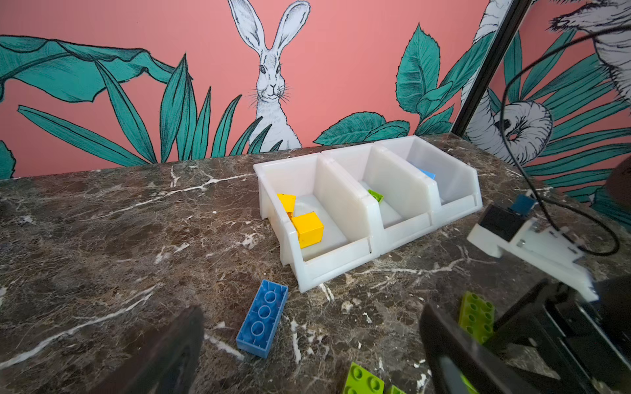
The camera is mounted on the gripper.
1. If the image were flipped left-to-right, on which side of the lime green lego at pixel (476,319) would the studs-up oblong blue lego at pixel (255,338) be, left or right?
Right
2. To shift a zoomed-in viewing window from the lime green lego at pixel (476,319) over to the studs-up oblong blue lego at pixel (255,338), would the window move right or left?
Left
